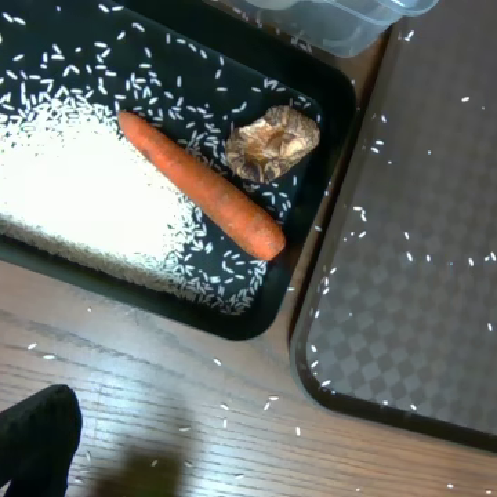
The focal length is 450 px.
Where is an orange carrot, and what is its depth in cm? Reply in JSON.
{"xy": [239, 216], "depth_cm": 28.9}
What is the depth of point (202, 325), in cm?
29.8
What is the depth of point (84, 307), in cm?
29.6
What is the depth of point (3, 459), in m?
0.071
